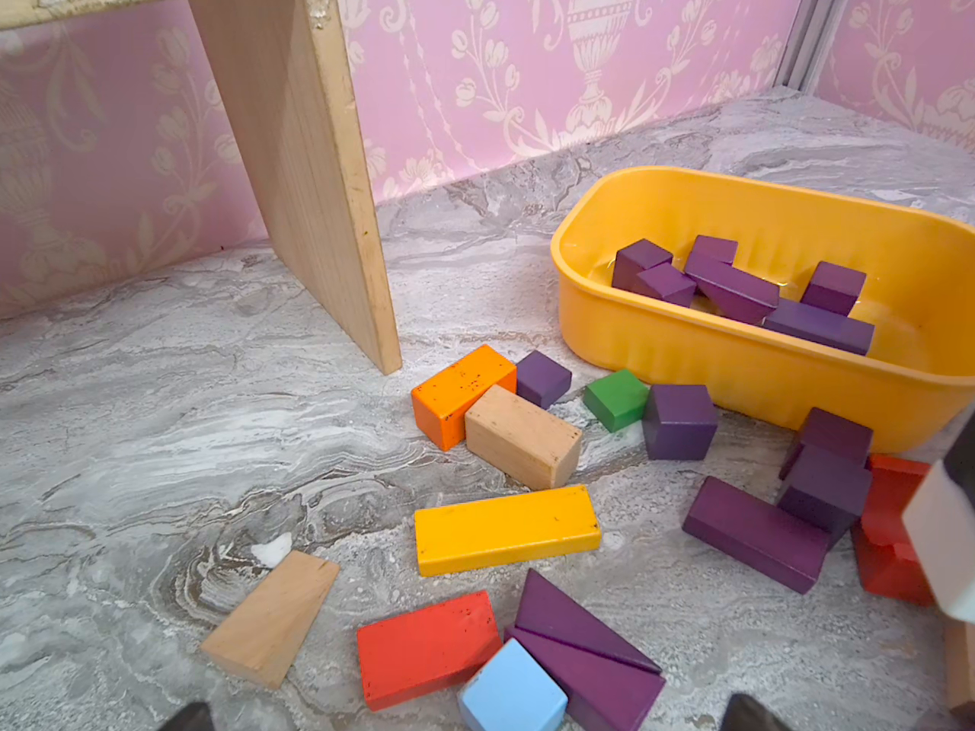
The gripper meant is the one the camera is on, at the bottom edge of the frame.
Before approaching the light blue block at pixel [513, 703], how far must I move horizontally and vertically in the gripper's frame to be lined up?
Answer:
0.6 inches to the right / 3.3 inches down
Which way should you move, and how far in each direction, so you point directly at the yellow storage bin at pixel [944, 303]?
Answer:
11.8 inches to the right / 0.3 inches up
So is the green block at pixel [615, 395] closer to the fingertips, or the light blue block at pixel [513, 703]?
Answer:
the light blue block
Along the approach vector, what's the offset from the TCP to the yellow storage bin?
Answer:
~10.2 inches
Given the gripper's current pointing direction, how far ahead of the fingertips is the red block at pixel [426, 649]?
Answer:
~3.7 inches
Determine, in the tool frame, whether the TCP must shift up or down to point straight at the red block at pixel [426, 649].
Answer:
down
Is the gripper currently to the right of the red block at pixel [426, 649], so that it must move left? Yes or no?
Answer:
yes
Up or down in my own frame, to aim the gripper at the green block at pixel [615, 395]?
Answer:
down
